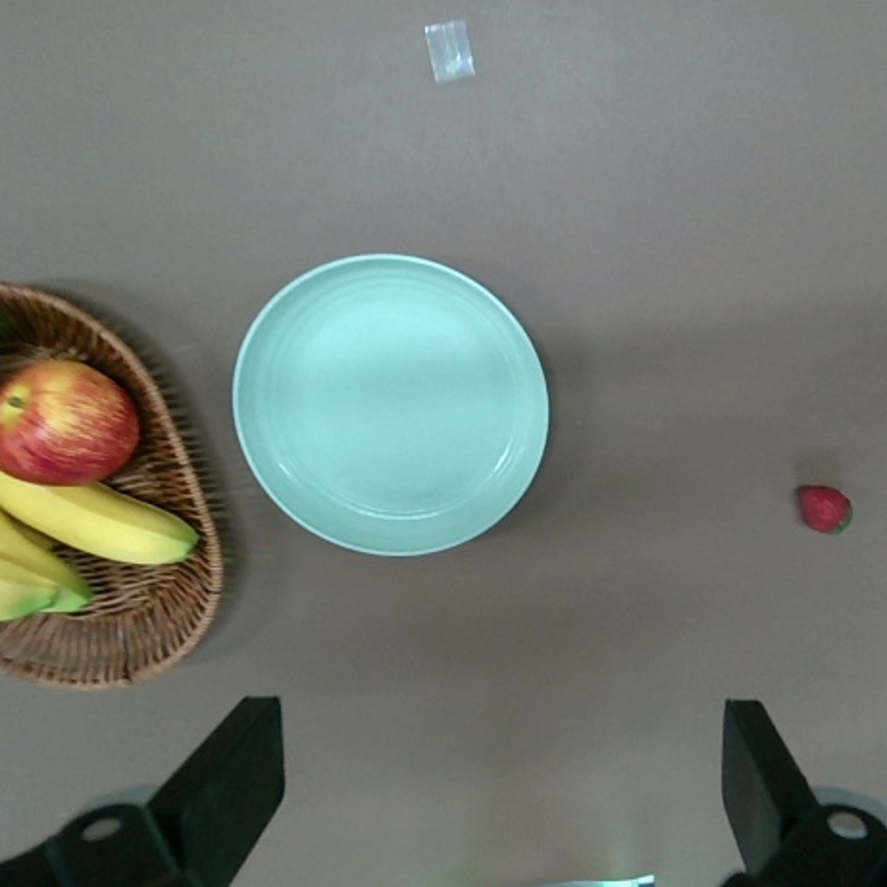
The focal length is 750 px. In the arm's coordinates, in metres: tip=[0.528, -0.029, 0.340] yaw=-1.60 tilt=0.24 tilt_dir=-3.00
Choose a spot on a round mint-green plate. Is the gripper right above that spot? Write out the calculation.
Round mint-green plate: pixel (395, 406)
Going straight down, the gripper lands at: (513, 364)
Gap right in the image: about -0.079 m
Gap up in the image: about -0.027 m
Image right, in the arm's axes = (cos(yaw), sin(yaw)) = (cos(-1.60), sin(-1.60)) = (-0.029, -1.000)
Image up, in the arm's axes = (-sin(yaw), cos(yaw)) = (1.000, -0.029)
Move = gap right * image right + gap up * image up = -0.079 * (-0.029, -1.000) + (-0.027) * (1.000, -0.029) = (-0.025, 0.080) m
Target = tip + move = (0.528, -0.029) + (-0.025, 0.080) = (0.503, 0.051) m
Distance to move = sqrt((-0.025)^2 + 0.080^2) = 0.084 m
Lined up (within 0.02 m)? 0.084 >= 0.02, so no
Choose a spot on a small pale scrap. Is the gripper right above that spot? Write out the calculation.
Small pale scrap: pixel (451, 50)
Going straight down, the gripper lands at: (513, 364)
Gap right in the image: about -0.031 m
Gap up in the image: about 0.187 m
Image right, in the arm's axes = (cos(yaw), sin(yaw)) = (cos(-1.60), sin(-1.60)) = (-0.029, -1.000)
Image up, in the arm's axes = (-sin(yaw), cos(yaw)) = (1.000, -0.029)
Move = gap right * image right + gap up * image up = -0.031 * (-0.029, -1.000) + 0.187 * (1.000, -0.029) = (0.188, 0.026) m
Target = tip + move = (0.528, -0.029) + (0.188, 0.026) = (0.716, -0.003) m
Distance to move = sqrt(0.188^2 + 0.026^2) = 0.190 m
Lined up (within 0.02 m)? 0.190 >= 0.02, so no
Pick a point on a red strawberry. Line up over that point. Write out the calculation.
Red strawberry: pixel (826, 510)
Going straight down, the gripper lands at: (513, 364)
Gap right in the image: about 0.209 m
Gap up in the image: about -0.103 m
Image right, in the arm's axes = (cos(yaw), sin(yaw)) = (cos(-1.60), sin(-1.60)) = (-0.029, -1.000)
Image up, in the arm's axes = (-sin(yaw), cos(yaw)) = (1.000, -0.029)
Move = gap right * image right + gap up * image up = 0.209 * (-0.029, -1.000) + (-0.103) * (1.000, -0.029) = (-0.109, -0.206) m
Target = tip + move = (0.528, -0.029) + (-0.109, -0.206) = (0.419, -0.235) m
Distance to move = sqrt((-0.109)^2 + (-0.206)^2) = 0.233 m
Lined up before the move (within 0.02 m)? 0.233 >= 0.02, so no
